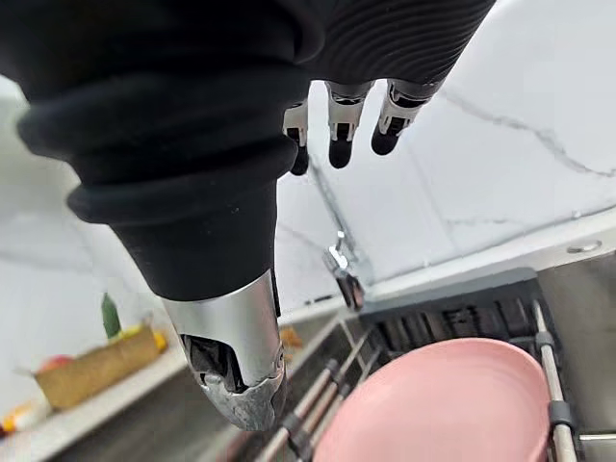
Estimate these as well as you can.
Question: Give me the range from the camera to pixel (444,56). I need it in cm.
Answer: approx. 7.7 centimeters

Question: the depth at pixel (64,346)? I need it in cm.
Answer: approx. 80.9 centimeters

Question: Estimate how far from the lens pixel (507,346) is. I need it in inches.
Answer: approx. 10.3 inches

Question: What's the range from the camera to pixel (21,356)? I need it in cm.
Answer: approx. 74.4 centimeters

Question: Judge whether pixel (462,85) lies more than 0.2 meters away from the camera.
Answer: yes

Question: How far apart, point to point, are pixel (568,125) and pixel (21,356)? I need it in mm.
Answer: approx. 1223 millimeters

